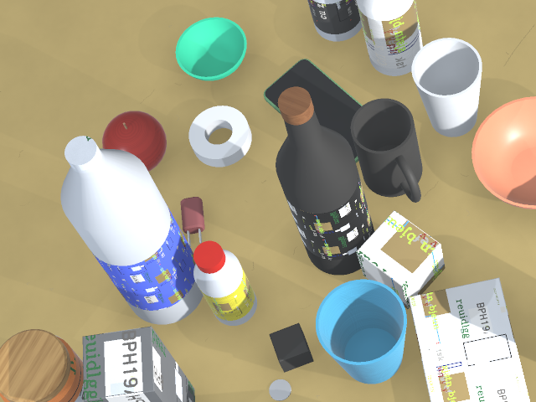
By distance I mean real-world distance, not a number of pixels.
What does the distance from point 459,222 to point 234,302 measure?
25.7 centimetres

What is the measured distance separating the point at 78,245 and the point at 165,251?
0.704 feet

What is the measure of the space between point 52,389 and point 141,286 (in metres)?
0.146

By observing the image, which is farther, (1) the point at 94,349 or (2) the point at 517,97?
(2) the point at 517,97

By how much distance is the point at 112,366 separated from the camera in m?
1.329

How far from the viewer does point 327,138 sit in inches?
52.61

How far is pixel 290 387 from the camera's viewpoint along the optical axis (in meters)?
1.475

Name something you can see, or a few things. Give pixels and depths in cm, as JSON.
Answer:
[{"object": "bottle", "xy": [322, 187], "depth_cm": 135.3}, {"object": "box", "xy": [401, 257], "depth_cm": 145.1}]

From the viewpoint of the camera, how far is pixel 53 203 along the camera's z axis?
163.0 centimetres

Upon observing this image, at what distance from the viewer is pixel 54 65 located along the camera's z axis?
171.6 centimetres

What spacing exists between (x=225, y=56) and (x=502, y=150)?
34.7 centimetres

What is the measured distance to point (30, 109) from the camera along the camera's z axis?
169.4cm

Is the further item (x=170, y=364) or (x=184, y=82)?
(x=184, y=82)

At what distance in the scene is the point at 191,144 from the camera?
5.277ft

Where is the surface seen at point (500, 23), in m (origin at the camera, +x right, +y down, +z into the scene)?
(0.264, -0.202, 1.627)

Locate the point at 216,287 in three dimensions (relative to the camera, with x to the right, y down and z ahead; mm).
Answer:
(-52, 87, 1436)

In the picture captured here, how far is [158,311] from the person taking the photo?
150.4cm

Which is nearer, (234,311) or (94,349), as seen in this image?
(94,349)
